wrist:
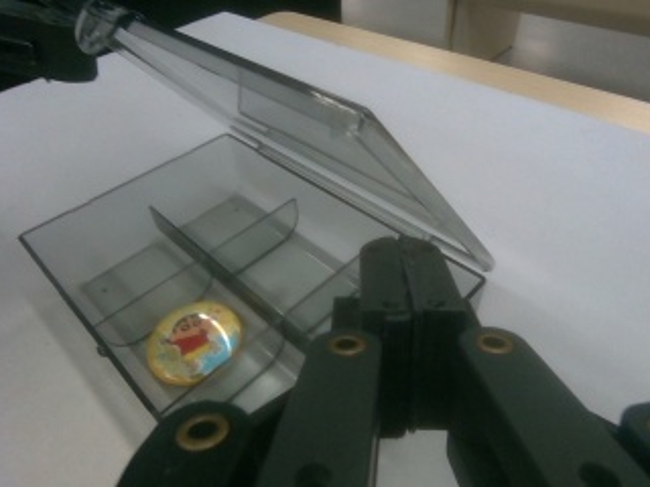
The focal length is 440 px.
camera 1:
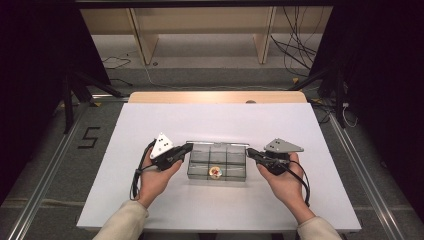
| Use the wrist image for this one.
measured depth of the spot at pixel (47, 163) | 354 mm |
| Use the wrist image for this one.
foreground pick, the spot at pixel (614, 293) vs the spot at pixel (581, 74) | the spot at pixel (614, 293) |
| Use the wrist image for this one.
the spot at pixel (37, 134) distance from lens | 386 mm |
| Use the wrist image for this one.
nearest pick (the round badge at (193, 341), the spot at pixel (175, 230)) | the round badge at (193, 341) |
